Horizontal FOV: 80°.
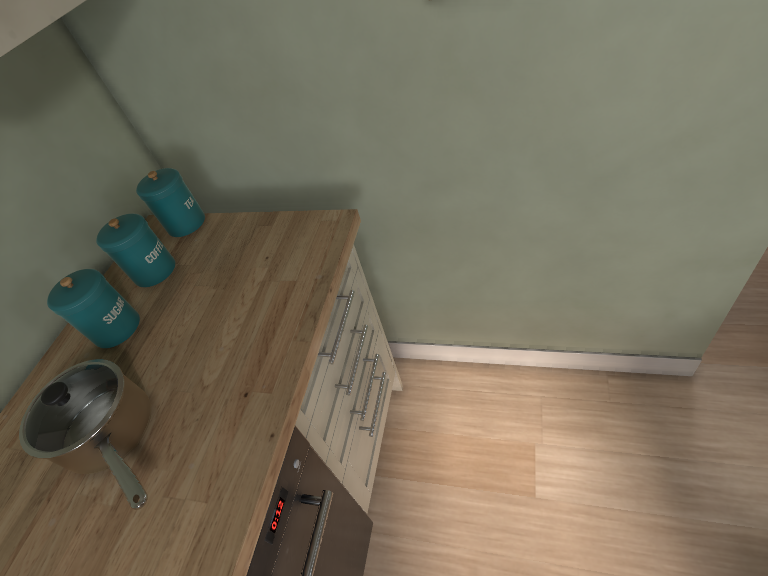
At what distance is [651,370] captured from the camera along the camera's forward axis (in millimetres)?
1629

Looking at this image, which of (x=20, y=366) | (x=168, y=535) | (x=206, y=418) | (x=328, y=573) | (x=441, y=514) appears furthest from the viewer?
(x=441, y=514)

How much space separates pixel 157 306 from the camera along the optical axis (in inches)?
41.02

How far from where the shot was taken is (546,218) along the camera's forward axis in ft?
3.979

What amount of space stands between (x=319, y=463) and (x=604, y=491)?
38.12 inches

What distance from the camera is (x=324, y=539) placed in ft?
3.411

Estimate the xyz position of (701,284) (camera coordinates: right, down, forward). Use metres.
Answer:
(0.888, -0.010, 1.288)

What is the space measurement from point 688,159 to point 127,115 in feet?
4.498

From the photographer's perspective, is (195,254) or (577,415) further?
(577,415)

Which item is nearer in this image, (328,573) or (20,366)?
(20,366)

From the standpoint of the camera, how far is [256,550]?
753 mm

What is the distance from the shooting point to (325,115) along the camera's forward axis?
1101 millimetres

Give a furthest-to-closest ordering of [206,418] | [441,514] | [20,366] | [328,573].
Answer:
[441,514], [328,573], [20,366], [206,418]

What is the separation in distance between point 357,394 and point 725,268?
1047mm

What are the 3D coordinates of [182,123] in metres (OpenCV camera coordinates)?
(-0.525, -0.428, 1.200)

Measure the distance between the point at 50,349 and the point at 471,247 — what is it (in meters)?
1.078

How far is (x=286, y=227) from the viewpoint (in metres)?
1.134

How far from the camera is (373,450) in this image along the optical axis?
4.759ft

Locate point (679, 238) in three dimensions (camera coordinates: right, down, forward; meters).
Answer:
(0.757, -0.127, 1.181)

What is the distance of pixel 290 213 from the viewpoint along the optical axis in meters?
1.167

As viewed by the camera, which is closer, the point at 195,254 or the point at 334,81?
the point at 334,81

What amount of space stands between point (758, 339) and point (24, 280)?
7.271 ft

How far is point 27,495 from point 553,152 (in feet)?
4.065
